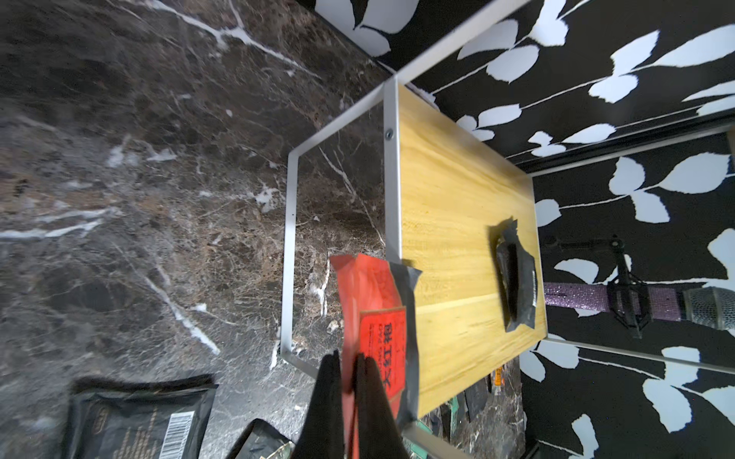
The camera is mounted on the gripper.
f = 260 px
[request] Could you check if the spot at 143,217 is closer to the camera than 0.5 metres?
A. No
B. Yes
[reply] B. Yes
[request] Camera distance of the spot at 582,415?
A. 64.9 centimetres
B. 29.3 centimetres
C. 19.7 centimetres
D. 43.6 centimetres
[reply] A. 64.9 centimetres
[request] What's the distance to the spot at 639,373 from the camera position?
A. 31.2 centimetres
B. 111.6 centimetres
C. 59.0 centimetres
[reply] C. 59.0 centimetres
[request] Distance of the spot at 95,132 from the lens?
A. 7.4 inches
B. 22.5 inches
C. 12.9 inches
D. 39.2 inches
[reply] A. 7.4 inches
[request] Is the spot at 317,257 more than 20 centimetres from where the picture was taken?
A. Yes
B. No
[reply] A. Yes
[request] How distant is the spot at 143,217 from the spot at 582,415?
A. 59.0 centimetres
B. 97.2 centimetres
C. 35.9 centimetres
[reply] B. 97.2 centimetres
